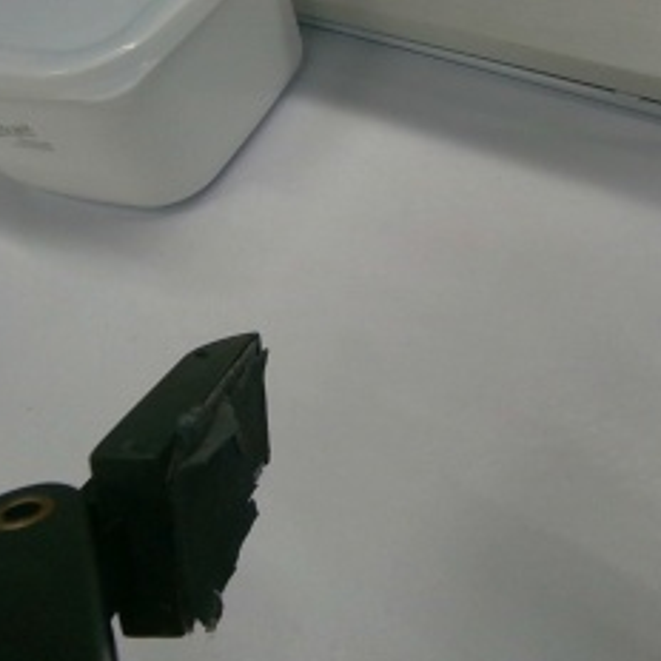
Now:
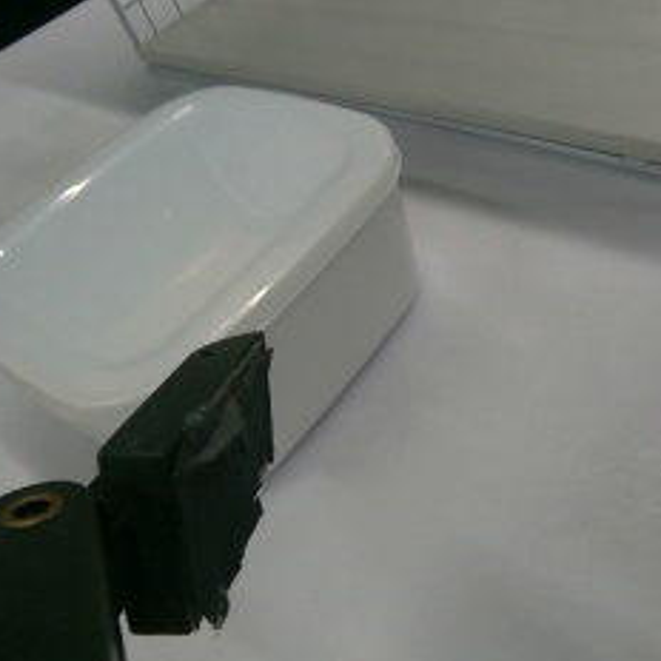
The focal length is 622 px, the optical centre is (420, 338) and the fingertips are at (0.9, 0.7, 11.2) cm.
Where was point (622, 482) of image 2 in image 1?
[610, 431]
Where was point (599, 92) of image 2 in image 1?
[589, 21]
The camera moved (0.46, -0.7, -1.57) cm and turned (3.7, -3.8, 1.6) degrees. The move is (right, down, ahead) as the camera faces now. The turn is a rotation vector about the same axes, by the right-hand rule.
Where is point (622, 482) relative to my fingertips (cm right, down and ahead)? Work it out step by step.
Match in image 1: (610, 431)
Lens distortion: small
Corrected for the turn = (610, 431) rotated by (-3.7, 3.8, -1.6) degrees = (662, 469)
Parallax in x = 662 - 622 = 40 px
Pixels from centre = 662 - 420 = 242 px
Depth = (focal length × move right - pixels from centre × move ahead) / parallax = (622 × 0.46 - 242 × (-1.57)) / 40 = (286.12 - (-379.94)) / 40 = 666.06 / 40 = 16.7 cm
Right of the camera = (x - centre x) × depth / focal length = (622 - 420) × 16.7 / 622 = 5.4 cm
Down from the camera = (y - centre y) × depth / focal length = (482 - 338) × 16.7 / 622 = 3.9 cm
Offset = (right, down, depth) - fingertips = (5.4, 3.9, 16.7) - (0.9, 0.7, 11.2) = (4.5, 3.2, 5.5) cm
Is that point where the fingertips would close? no
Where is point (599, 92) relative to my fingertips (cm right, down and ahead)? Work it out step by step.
Match in image 1: (589, 21)
Lens distortion: small
Corrected for the turn = (589, 21) rotated by (-3.7, 3.8, -1.6) degrees = (620, 59)
Parallax in y = 59 - 92 = -33 px
Pixels from centre = 59 - 338 = -279 px
Depth = (focal length × move down - pixels from centre × move ahead) / parallax = (622 × (-0.7) - (-279) × (-1.57)) / (-33) = (-435.4 - 438.03) / (-33) = -873.43 / (-33) = 26.5 cm
Right of the camera = (x - centre x) × depth / focal length = (599 - 420) × 26.5 / 622 = 7.6 cm
Down from the camera = (y - centre y) × depth / focal length = (92 - 338) × 26.5 / 622 = -10.5 cm
Offset = (right, down, depth) - fingertips = (7.6, -10.5, 26.5) - (0.9, 0.7, 11.2) = (6.7, -11.2, 15.3) cm
Is that point where the fingertips would close? no
